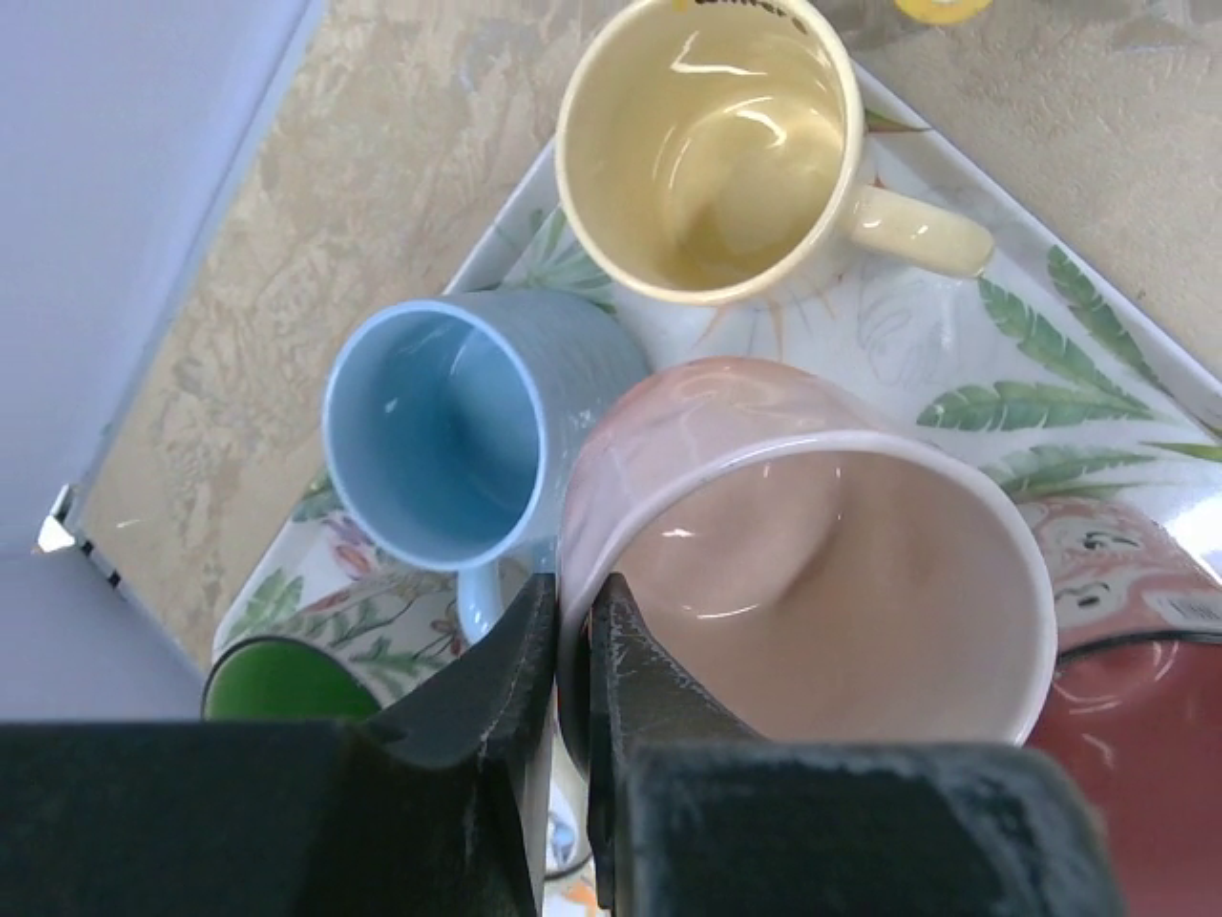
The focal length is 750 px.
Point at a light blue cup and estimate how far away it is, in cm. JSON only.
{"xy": [464, 400], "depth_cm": 32.7}
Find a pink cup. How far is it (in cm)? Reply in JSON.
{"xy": [850, 587], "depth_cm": 19.0}
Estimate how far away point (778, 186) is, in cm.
26.7
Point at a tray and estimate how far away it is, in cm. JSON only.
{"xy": [1028, 371], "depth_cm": 25.5}
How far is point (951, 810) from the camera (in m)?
0.031
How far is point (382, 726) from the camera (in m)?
0.075
